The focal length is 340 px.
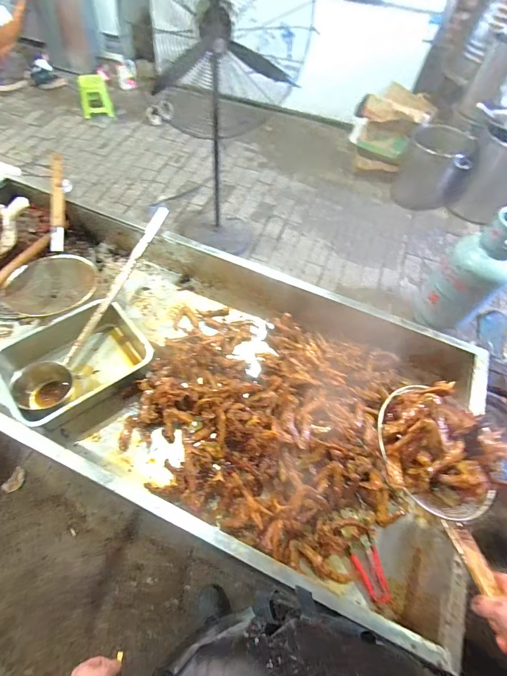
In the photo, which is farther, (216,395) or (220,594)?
(220,594)

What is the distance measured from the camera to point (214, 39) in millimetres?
1552

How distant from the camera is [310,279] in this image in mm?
2366

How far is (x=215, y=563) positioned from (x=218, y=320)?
101.5cm

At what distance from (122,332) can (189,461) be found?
0.51 meters

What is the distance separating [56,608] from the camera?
3.768 feet

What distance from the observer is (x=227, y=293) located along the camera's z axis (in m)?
1.27

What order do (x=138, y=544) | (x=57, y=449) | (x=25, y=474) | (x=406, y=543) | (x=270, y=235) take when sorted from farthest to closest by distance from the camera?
1. (x=270, y=235)
2. (x=25, y=474)
3. (x=138, y=544)
4. (x=406, y=543)
5. (x=57, y=449)

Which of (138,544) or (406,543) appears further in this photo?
(138,544)

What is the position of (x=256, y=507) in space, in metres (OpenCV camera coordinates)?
(0.006, 0.422, 0.803)

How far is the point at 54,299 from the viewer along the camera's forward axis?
116.0 centimetres

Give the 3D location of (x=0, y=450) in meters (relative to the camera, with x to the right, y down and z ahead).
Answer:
(-1.208, 0.537, 1.486)

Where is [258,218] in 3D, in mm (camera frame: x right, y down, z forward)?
(22, -883, 2680)

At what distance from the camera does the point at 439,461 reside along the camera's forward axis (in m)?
0.62

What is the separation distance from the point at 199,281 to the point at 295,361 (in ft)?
1.61

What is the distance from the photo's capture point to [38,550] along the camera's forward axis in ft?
4.10

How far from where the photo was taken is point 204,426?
3.125ft

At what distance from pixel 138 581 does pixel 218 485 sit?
80.5 cm

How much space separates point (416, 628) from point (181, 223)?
2.38 metres

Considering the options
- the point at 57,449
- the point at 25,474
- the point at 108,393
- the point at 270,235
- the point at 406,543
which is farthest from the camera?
the point at 270,235

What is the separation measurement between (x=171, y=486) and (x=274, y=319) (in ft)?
2.08

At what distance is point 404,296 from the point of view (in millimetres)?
2341
